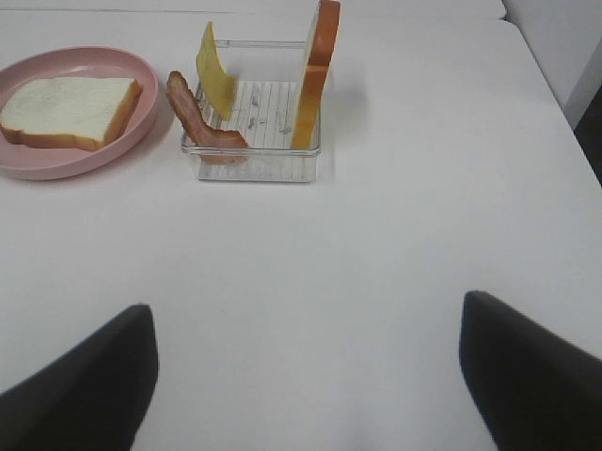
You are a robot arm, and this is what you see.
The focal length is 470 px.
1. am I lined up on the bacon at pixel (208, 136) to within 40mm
No.
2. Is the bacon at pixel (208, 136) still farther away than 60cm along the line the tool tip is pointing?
No.
